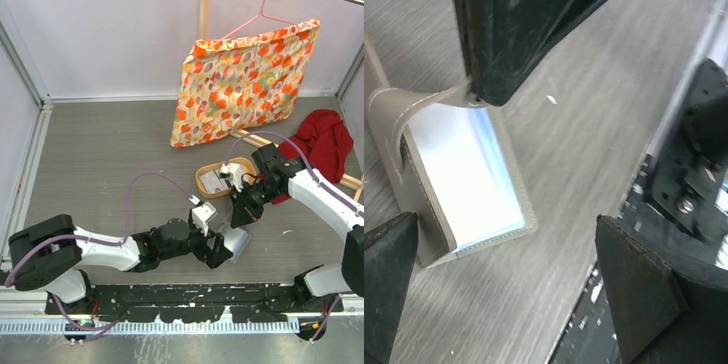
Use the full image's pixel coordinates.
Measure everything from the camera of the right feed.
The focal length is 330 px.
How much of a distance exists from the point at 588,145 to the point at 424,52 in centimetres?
14.2

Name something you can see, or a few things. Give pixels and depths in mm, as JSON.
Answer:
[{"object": "black base rail", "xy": [676, 174], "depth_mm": 299}]

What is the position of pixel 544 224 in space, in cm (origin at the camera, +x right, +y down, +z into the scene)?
(-0.2, 3.0, 23.3)

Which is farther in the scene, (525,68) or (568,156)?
(568,156)

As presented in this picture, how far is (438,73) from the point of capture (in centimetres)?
22.3

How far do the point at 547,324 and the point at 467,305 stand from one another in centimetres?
5.6

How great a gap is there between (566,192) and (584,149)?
0.137 feet

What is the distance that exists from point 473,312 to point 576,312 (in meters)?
0.074

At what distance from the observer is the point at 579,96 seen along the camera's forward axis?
11.07 inches

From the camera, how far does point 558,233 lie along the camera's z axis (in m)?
0.237

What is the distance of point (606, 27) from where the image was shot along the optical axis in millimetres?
322

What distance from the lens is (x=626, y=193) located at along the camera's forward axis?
0.911 ft

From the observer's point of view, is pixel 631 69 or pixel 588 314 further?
pixel 631 69

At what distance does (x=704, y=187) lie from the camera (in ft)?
1.010

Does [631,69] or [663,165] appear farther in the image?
[631,69]

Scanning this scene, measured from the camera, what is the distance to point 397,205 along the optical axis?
18.7 centimetres

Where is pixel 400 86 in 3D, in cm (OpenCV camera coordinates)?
(-9.6, -6.3, 20.7)

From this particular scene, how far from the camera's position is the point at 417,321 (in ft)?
0.580
